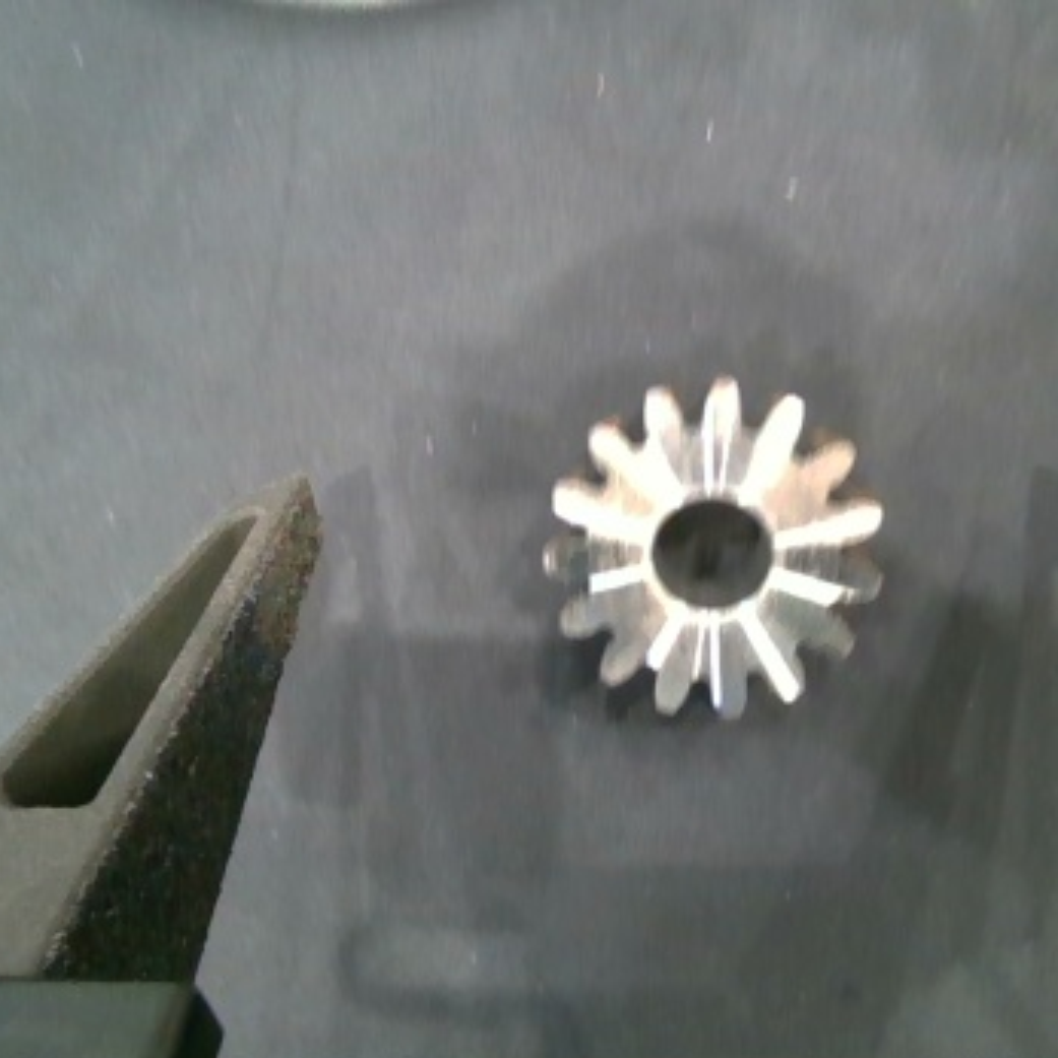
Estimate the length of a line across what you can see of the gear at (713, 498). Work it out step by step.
Real size ≈ 4.0 cm
Edges: (713, 388), (713, 699)
Size in pixels = 699 - 388 = 311 px
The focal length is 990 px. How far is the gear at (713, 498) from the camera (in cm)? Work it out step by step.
Distance = focal length × real size / size in pixels = 990 × 4.0 / 311 = 12.7 cm
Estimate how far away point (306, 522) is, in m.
0.122
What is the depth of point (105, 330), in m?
0.149
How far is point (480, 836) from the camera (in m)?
0.157
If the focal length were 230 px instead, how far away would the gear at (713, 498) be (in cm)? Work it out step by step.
Distance = focal length × real size / size in pixels = 230 × 4.0 / 311 = 3.0 cm
